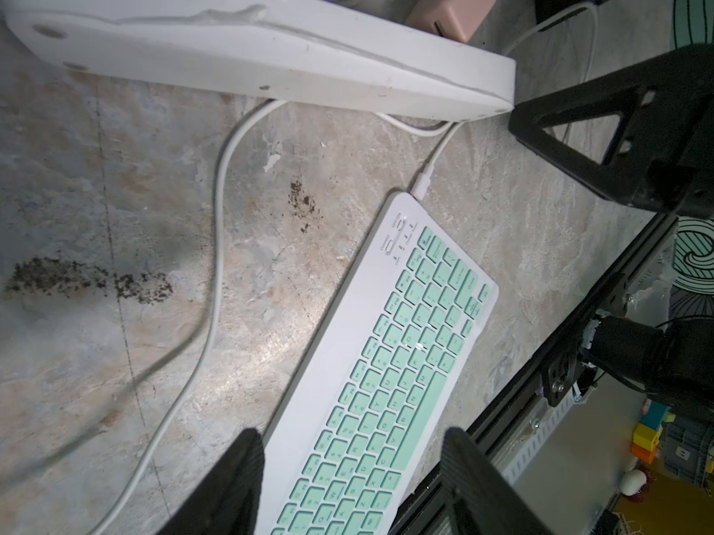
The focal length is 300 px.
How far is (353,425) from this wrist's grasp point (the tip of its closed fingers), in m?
0.13

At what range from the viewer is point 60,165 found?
0.380ft

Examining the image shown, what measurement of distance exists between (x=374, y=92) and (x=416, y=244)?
9.9 cm

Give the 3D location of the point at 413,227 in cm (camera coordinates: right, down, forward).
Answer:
(3.9, -2.6, 21.1)

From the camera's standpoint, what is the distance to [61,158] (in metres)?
0.12

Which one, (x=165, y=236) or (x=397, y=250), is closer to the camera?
(x=165, y=236)

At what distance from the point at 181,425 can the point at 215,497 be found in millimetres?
114

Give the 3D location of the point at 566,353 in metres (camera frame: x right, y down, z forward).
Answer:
(0.246, 0.095, 0.356)

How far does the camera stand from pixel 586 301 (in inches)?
15.31

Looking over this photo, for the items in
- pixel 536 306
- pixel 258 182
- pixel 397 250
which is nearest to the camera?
pixel 258 182

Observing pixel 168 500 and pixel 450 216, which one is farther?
pixel 450 216

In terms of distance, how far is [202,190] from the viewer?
143mm

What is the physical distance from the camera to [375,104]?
0.17 metres

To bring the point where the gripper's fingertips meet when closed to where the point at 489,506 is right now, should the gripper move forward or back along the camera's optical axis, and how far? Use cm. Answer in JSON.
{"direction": "back", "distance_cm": 3.0}

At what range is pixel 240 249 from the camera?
156mm

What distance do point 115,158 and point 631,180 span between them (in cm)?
25.2

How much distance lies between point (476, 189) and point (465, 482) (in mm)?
212

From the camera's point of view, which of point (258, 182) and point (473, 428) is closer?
point (258, 182)

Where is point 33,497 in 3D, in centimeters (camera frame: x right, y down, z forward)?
(-14.4, 9.6, 12.8)

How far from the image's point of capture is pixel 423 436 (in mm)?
258

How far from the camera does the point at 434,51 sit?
152 mm

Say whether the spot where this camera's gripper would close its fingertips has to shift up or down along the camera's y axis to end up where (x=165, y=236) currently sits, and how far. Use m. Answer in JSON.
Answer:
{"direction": "up", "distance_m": 0.065}

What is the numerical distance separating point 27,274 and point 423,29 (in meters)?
0.22

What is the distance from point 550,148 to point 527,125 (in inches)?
0.84

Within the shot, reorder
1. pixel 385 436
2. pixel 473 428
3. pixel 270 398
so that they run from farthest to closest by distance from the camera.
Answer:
pixel 473 428 > pixel 385 436 > pixel 270 398

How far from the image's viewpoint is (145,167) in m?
0.13

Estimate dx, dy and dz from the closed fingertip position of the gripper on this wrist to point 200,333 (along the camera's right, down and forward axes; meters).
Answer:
(-0.079, -0.020, 0.059)
